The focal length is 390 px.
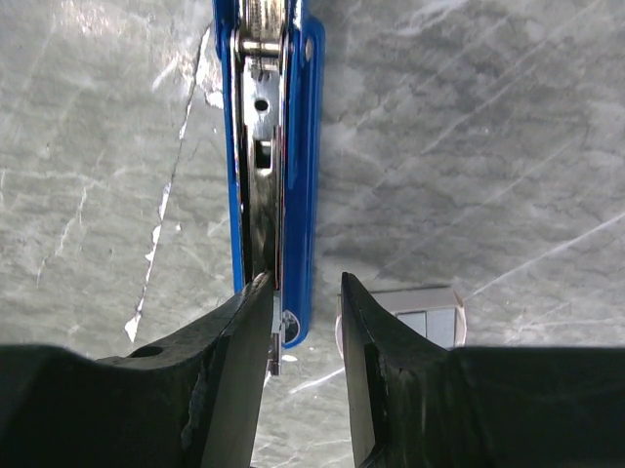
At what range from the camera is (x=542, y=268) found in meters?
0.169

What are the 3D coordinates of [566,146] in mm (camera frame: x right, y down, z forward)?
(90, -31, 138)

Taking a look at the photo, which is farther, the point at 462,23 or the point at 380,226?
the point at 380,226

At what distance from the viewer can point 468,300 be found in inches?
7.17

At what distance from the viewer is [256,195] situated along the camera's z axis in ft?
0.422

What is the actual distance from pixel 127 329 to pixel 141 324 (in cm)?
1.0

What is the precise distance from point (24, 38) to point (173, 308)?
12.8cm

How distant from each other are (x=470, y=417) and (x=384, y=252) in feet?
0.455

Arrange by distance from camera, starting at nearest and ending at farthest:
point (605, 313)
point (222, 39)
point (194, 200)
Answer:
point (222, 39), point (194, 200), point (605, 313)

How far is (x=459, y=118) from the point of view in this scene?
13.5 centimetres

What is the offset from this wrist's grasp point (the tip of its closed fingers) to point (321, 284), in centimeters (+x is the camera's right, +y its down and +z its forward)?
(0.6, 0.6, 3.3)

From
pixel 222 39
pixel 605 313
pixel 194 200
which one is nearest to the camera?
pixel 222 39

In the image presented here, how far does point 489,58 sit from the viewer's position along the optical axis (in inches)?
4.87

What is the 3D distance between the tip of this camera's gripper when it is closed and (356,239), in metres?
0.032

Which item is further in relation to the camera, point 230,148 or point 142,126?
point 142,126

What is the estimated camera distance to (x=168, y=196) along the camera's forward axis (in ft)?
0.528

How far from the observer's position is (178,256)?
17.9 cm

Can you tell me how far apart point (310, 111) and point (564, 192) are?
10.4 centimetres

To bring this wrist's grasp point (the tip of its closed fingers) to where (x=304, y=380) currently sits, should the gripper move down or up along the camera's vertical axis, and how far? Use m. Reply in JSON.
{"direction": "down", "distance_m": 0.069}

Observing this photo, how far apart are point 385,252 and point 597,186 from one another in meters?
0.085

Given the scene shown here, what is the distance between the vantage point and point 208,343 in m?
0.079

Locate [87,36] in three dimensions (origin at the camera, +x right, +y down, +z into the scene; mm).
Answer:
(-78, -66, 128)

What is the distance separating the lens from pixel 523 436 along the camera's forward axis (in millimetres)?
30

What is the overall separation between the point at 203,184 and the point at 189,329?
81 millimetres

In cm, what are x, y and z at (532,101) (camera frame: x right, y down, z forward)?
(7.3, -4.5, 13.0)

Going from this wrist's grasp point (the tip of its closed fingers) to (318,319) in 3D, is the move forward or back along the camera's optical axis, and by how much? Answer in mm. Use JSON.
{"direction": "forward", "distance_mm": 46}

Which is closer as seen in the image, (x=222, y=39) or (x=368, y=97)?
(x=222, y=39)
